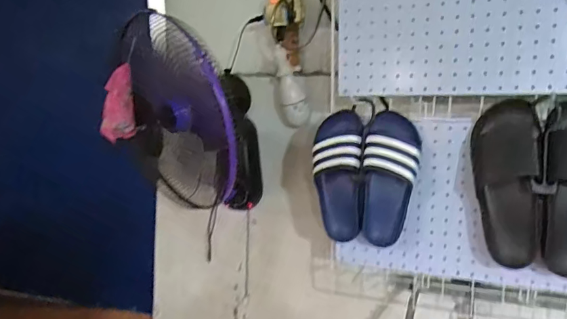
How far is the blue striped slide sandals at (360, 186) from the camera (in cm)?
85.1
